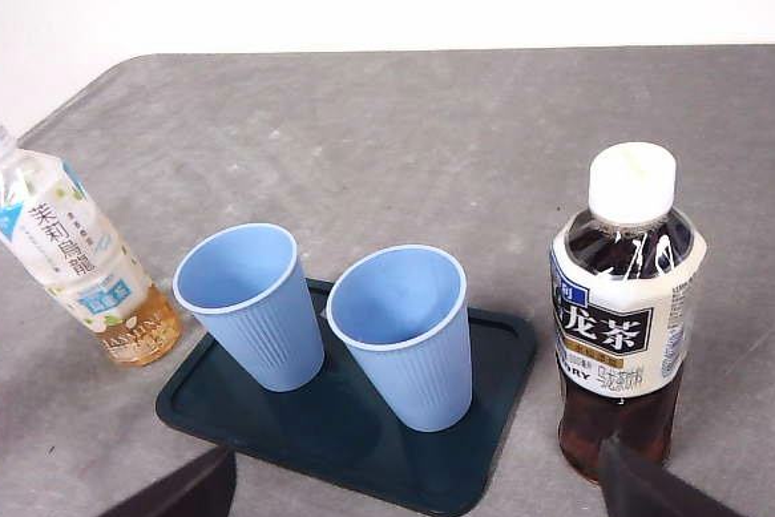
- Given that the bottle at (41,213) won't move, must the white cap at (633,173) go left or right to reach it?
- Left
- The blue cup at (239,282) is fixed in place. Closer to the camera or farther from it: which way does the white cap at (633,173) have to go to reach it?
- Farther
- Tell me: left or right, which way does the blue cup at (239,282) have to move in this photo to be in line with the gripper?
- Right
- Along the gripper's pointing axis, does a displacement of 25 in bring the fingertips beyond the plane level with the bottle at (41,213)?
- Yes
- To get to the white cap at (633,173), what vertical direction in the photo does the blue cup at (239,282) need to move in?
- Up
